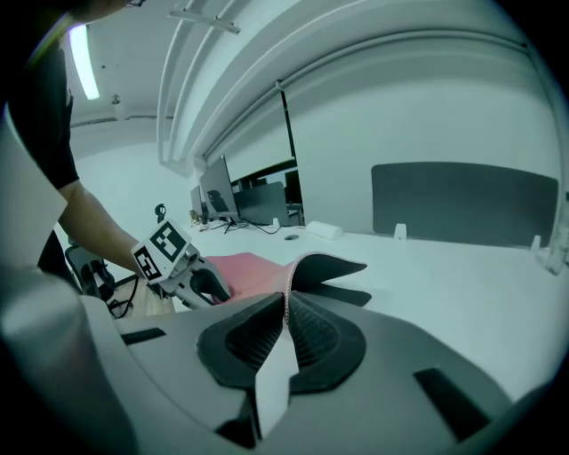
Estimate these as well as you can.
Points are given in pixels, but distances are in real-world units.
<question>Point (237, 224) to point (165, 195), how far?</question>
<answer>The vector from point (237, 224) to point (165, 195) has a length of 2236mm.</answer>
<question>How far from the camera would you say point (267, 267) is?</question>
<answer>Point (267, 267) sits 373mm from the camera.</answer>
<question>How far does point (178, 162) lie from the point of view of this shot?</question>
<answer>The depth at point (178, 162) is 2121mm.</answer>
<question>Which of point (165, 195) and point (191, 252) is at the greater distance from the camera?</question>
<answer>In this photo, of point (165, 195) and point (191, 252), the more distant one is point (165, 195).</answer>
